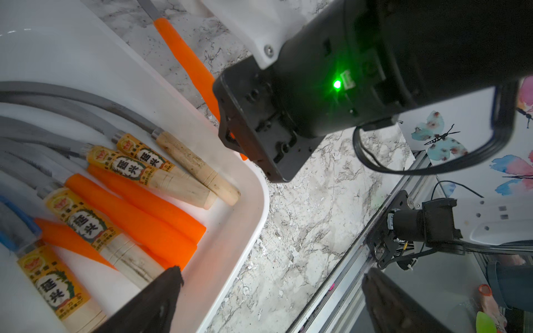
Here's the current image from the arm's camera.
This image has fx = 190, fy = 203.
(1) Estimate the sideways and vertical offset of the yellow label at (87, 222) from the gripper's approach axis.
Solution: left 17.6 centimetres; down 3.7 centimetres
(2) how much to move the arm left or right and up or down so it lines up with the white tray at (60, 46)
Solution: left 24.9 centimetres; up 11.0 centimetres
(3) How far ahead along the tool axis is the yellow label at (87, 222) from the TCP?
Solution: roughly 7.8 centimetres
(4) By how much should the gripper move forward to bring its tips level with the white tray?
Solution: roughly 19.9 centimetres
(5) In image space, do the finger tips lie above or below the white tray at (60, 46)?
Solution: below
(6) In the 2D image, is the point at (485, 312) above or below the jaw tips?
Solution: below
